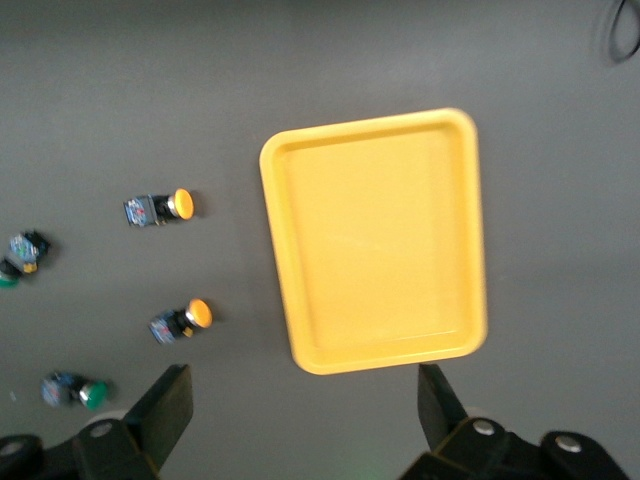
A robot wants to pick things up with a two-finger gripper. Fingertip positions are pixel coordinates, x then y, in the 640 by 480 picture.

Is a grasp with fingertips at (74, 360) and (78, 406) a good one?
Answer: Yes

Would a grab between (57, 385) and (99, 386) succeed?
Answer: No

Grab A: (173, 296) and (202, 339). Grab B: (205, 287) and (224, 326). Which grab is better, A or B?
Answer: A

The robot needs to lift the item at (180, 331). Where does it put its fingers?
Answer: [[173, 301], [194, 339]]

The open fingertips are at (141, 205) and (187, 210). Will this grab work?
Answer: No

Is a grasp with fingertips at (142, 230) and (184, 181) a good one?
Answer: Yes

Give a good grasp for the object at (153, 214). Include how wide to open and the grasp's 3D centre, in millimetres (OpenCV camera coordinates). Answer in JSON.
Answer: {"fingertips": [[158, 185], [169, 230]], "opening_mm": 61, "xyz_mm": [-208, -44, 507]}

